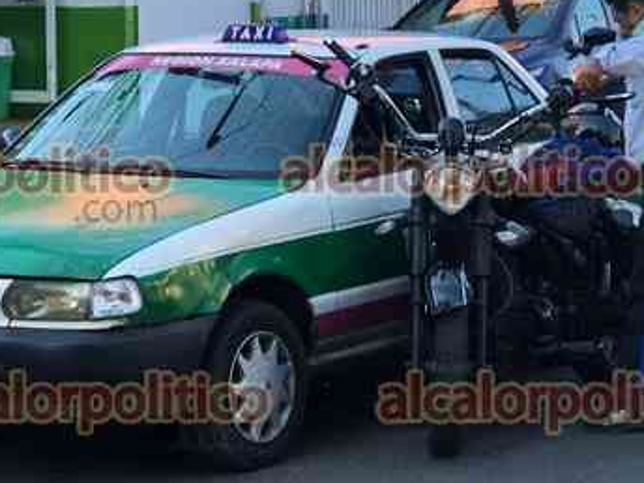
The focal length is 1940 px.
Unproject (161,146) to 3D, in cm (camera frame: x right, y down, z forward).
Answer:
(-64, -38, 779)

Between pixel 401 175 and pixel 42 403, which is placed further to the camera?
pixel 401 175

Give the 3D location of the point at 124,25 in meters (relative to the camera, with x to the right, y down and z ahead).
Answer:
(-1.73, -1.89, 17.05)

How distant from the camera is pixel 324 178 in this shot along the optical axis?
7.54 m

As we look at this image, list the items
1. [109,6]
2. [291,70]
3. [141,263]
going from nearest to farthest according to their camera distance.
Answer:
[141,263], [291,70], [109,6]

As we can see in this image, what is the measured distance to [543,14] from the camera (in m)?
16.3

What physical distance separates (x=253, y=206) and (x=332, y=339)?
0.67 metres

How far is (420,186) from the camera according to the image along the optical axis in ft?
23.6

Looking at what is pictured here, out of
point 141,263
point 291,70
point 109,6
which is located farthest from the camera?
point 109,6

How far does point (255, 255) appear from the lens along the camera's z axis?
6986 millimetres

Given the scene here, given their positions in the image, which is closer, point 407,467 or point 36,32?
point 407,467

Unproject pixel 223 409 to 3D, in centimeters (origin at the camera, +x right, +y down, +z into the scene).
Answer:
(-35, 59, 685)

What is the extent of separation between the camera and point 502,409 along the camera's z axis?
807 centimetres

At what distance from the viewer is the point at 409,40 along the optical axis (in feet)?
27.4

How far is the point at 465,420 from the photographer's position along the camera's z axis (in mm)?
7657

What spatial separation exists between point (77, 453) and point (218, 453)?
2.60ft

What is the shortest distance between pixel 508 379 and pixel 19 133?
237cm

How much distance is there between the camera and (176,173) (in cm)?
758

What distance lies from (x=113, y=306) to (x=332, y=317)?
116 cm

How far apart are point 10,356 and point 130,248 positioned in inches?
21.7

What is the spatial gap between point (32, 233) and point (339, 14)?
15.3 m

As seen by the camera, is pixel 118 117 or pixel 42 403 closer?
pixel 42 403

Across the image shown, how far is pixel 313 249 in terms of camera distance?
7309 millimetres
